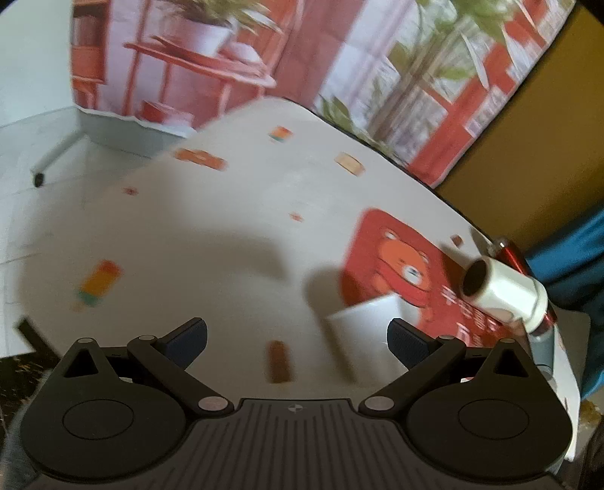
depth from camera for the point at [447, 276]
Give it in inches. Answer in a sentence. From where the picture was taken, the point at [447, 276] is about 14 inches away.
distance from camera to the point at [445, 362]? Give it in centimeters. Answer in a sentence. The point at [445, 362] appears at a camera distance of 8 centimeters.
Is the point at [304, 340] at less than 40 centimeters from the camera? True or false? true
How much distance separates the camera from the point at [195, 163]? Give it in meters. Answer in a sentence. Along the camera's viewing axis, the point at [195, 163] is 0.30 meters out.
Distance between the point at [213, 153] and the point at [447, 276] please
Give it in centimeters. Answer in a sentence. distance from the point at [213, 153] to the point at [447, 276] is roughly 35 centimeters
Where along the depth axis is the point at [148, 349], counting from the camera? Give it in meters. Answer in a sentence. The distance between the lens and the point at [148, 349] is 0.08 meters.
